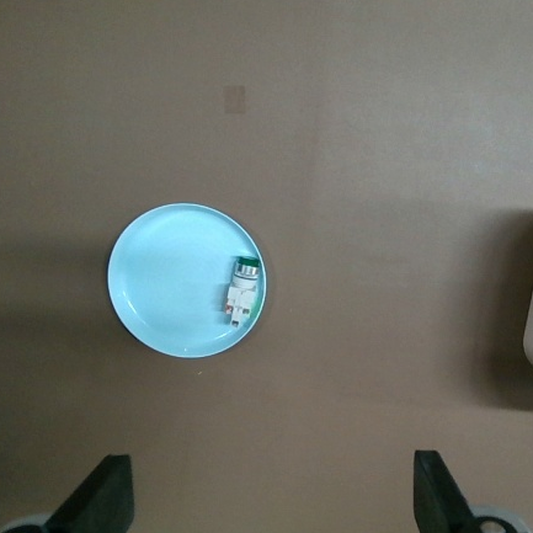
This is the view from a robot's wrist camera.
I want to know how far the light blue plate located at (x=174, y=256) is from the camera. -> ~0.567 m
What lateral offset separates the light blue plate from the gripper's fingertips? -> left by 0.147 m
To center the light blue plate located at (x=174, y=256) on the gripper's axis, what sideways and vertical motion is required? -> left by 0.147 m; up by 0.058 m
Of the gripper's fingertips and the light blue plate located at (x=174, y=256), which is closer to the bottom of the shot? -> the gripper's fingertips
